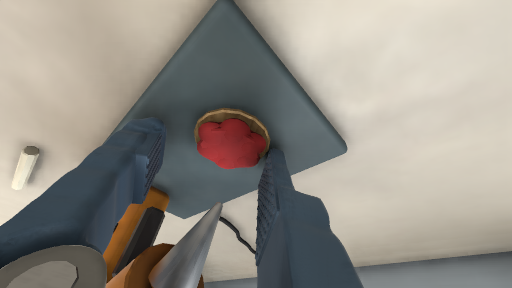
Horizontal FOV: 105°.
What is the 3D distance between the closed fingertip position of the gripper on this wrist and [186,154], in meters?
0.061

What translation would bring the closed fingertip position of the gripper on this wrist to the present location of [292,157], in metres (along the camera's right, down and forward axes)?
(0.022, -0.007, 0.003)

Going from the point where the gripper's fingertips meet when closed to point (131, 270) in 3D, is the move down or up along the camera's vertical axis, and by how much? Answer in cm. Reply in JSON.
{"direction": "down", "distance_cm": 3.8}

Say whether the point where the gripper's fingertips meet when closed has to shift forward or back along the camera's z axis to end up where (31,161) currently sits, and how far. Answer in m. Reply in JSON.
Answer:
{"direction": "forward", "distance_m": 0.042}

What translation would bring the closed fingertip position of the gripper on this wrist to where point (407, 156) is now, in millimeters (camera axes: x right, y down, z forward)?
(111, -7, 9)

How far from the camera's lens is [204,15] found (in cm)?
9.6

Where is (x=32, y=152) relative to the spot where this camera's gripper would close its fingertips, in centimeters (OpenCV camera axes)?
(-20.7, -0.9, 3.6)

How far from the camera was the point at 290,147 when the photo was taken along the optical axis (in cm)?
13.9

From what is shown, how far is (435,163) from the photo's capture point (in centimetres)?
15.6

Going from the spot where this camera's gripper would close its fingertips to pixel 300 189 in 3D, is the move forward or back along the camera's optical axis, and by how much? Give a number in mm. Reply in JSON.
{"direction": "forward", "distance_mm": 54}

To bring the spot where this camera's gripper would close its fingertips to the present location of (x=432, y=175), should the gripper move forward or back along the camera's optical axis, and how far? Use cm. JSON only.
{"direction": "forward", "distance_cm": 2.3}

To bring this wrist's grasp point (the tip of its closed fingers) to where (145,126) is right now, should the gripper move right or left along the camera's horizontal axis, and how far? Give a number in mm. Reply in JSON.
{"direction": "left", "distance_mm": 67}

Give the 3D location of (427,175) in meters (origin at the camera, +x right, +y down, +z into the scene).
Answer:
(0.144, 0.026, 0.167)

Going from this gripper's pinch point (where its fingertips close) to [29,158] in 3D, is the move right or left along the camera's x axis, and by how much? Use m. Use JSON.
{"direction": "left", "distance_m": 0.211}

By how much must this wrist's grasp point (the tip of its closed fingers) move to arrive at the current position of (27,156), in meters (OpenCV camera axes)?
(-0.209, -0.006, 0.033)

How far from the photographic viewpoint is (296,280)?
0.047m

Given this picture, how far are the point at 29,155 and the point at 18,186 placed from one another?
0.284ft

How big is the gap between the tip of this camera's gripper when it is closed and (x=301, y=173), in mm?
51
